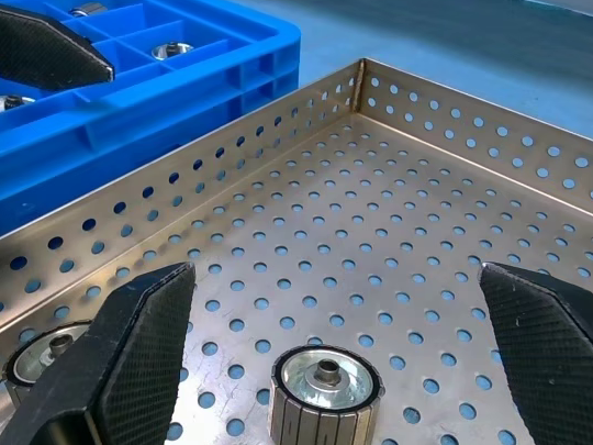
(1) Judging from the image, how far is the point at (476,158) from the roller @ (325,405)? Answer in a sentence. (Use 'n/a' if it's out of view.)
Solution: I get 209 mm.
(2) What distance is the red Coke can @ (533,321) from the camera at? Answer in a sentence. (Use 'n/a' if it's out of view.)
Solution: n/a
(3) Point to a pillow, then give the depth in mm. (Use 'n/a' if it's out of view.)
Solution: n/a
